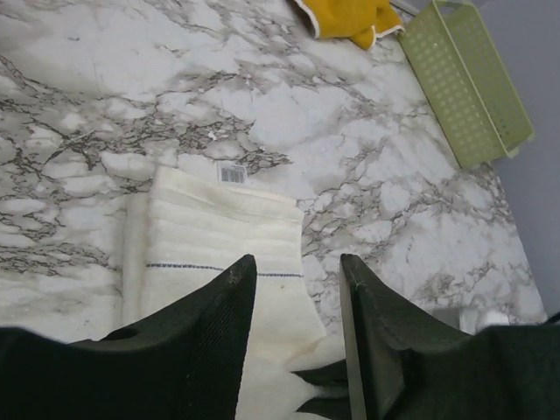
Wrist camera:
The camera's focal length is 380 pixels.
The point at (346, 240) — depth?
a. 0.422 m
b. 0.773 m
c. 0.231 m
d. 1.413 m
a. 0.422 m

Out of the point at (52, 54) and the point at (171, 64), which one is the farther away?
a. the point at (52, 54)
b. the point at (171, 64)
b. the point at (171, 64)

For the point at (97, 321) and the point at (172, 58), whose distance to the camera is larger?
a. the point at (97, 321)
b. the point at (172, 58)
b. the point at (172, 58)

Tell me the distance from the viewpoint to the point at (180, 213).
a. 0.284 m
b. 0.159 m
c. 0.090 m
a. 0.284 m

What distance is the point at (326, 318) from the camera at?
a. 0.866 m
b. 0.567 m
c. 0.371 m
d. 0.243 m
c. 0.371 m

